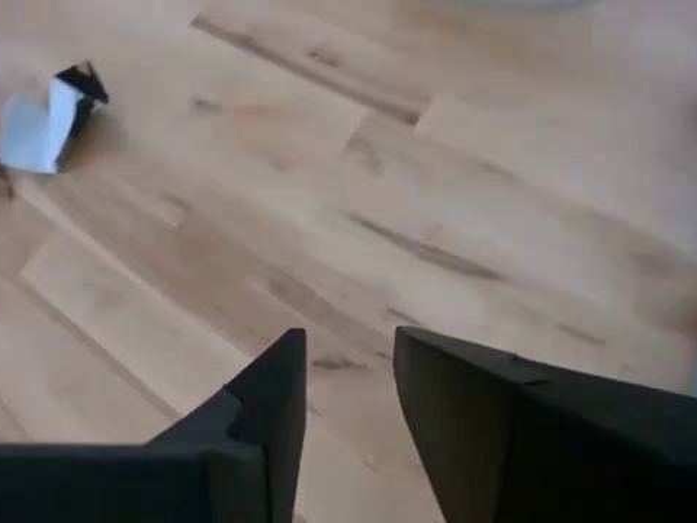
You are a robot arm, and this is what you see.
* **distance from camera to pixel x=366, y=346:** 26.4 cm
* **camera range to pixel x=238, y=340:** 27.4 cm
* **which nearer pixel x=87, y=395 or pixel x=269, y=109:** Pixel x=87, y=395
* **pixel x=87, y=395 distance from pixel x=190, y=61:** 24.6 cm
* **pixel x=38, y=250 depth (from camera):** 31.0 cm
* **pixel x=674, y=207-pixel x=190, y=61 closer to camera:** Pixel x=674, y=207
